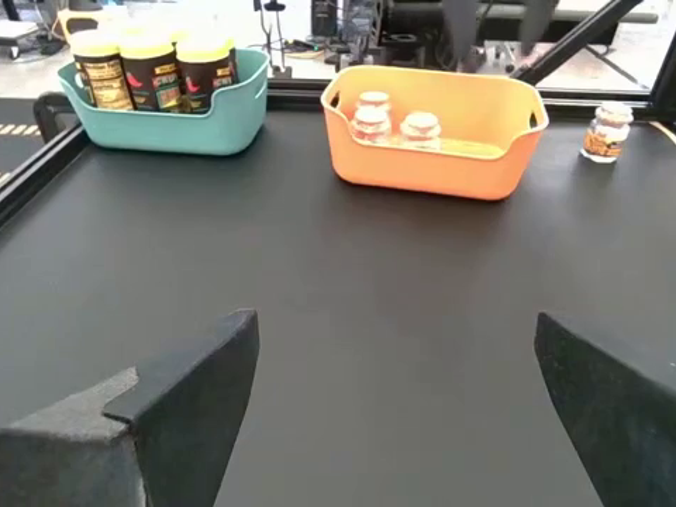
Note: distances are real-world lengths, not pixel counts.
Operator: Distance between point (214, 75) and point (624, 176) please
Round it.
Robot: Approximately 45 cm.
Operator: Say the depth of point (624, 176). Round it.
Robot: Somewhere near 48 cm.
Operator: I'd like the distance from the camera to point (107, 351). Round it.
Robot: It's 30 cm away.
Operator: Taking 100 cm as the threshold, is point (572, 75) beyond it from the camera? Reply YES or NO.
Robot: YES.
Operator: Find the depth of point (214, 75). Round it.
Robot: Roughly 47 cm from the viewpoint.
Operator: From the camera, how far is point (487, 140)? Round it.
Robot: Looks like 52 cm.
Operator: In three-dimensional space, how far apart are point (487, 140) and point (572, 75)? Round it.
Robot: 318 cm
